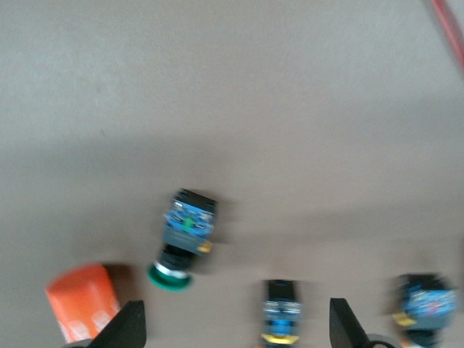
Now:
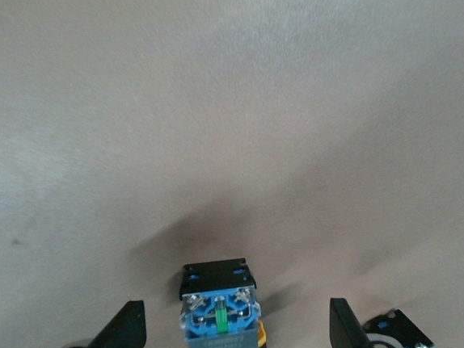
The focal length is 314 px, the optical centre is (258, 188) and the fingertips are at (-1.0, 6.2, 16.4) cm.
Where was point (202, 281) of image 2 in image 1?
[187, 199]
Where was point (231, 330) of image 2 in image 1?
[191, 232]
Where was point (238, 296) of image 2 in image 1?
[203, 216]
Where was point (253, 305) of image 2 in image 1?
[209, 225]
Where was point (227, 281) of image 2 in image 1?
[200, 206]
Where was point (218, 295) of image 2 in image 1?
[192, 209]
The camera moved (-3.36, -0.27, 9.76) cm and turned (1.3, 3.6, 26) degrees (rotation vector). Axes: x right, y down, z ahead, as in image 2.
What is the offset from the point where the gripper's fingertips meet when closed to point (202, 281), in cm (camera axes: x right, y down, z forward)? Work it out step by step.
Match in image 1: (187, 199)
Lens distortion: small
With the camera's turn undone = (187, 199) rotated by (-1.3, -3.6, -26) degrees = (180, 241)
Disparity in y = 241 − 281 = -40 px
Pixels from centre = 241 − 188 = 53 px
Depth = (focal length × move down − pixels from centre × move ahead) / disparity = (314 × (-0.27) − 53 × 9.76) / (-40) = (-84.78 − 517.28) / (-40) = -602.06 / (-40) = 15.1 cm
Right of the camera = (x − centre x) × depth / focal length = (202 − 258) × 15.1 / 314 = -2.7 cm
Down from the camera = (y − centre y) × depth / focal length = (281 − 188) × 15.1 / 314 = 4.5 cm
Offset = (right, down, depth) − fingertips = (-2.7, 4.5, 15.1) − (-1.0, 6.2, 16.4) = (-1.7, -1.7, -1.3) cm
If I closed now, would that point be between the fingertips? no
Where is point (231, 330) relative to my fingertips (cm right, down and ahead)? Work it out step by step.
Match in image 1: (191, 232)
Lens distortion: small
With the camera's turn undone = (191, 232) rotated by (-1.3, -3.6, -26) degrees = (199, 270)
Disparity in y = 270 − 330 = -60 px
Pixels from centre = 270 − 188 = 82 px
Depth = (focal length × move down − pixels from centre × move ahead) / disparity = (314 × (-0.27) − 82 × 9.76) / (-60) = (-84.78 − 800.32) / (-60) = -885.1 / (-60) = 14.8 cm
Right of the camera = (x − centre x) × depth / focal length = (231 − 258) × 14.8 / 314 = -1.3 cm
Down from the camera = (y − centre y) × depth / focal length = (330 − 188) × 14.8 / 314 = 6.7 cm
Offset = (right, down, depth) − fingertips = (-1.3, 6.7, 14.8) − (-1.0, 6.2, 16.4) = (-0.3, 0.5, -1.6) cm
If I closed now, would that point be between the fingertips? yes
